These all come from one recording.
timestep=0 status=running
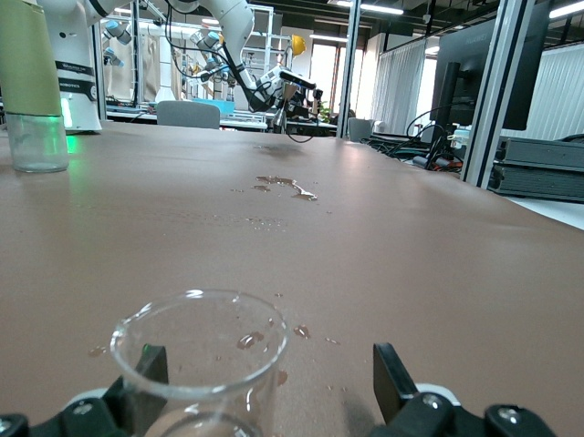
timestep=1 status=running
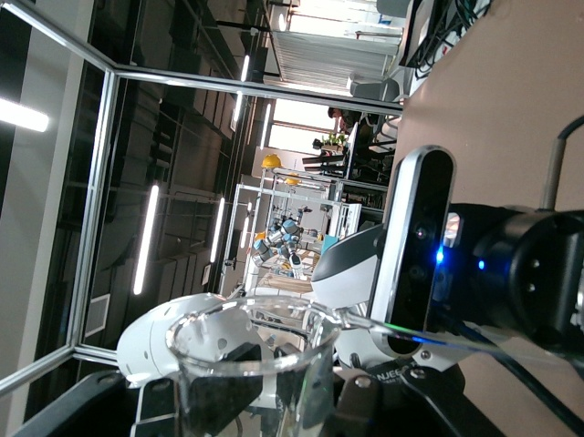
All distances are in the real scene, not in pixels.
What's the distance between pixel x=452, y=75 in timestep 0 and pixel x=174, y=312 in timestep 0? 1243 mm
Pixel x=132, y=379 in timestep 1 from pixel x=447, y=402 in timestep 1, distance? 412 mm
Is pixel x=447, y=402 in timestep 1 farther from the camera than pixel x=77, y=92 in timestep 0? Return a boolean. false
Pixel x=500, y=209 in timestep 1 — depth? 197 mm
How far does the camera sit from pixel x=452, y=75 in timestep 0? 1160 mm
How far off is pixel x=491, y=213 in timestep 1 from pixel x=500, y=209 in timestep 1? 5 mm
